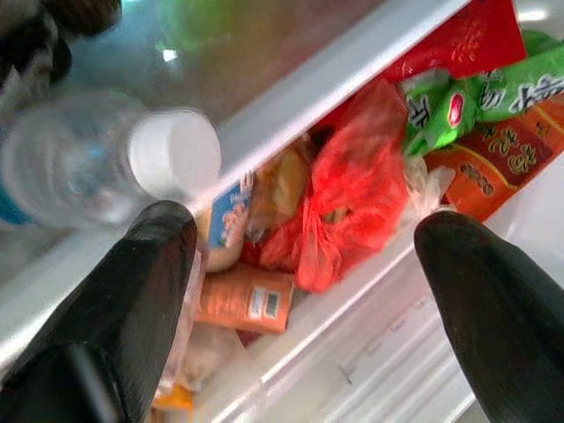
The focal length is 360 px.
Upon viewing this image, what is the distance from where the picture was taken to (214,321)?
0.290m

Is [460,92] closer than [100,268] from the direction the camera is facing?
No

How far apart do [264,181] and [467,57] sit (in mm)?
178

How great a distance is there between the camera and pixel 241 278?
314 millimetres

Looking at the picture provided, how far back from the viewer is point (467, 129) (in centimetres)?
29.5

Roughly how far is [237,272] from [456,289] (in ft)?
0.835

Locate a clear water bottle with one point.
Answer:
[79,167]

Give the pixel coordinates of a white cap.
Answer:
[175, 153]

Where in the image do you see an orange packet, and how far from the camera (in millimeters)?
(248, 301), 299 millimeters

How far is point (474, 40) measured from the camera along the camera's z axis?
0.850ft

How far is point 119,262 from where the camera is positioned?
68 mm

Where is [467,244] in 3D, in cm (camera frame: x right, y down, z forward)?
(3.9, 0.7, 7.8)

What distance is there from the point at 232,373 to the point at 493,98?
1.034ft

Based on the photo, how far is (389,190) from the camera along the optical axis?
28.0 cm

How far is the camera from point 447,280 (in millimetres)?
87

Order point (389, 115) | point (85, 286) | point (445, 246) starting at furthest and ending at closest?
1. point (389, 115)
2. point (445, 246)
3. point (85, 286)

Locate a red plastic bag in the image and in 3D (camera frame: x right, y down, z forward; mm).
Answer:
[352, 193], at (50, -13, 279)

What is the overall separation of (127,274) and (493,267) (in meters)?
0.069

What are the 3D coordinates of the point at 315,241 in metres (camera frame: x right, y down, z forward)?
(0.024, 0.026, 0.303)

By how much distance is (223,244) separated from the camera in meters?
0.308

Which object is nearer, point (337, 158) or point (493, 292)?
point (493, 292)
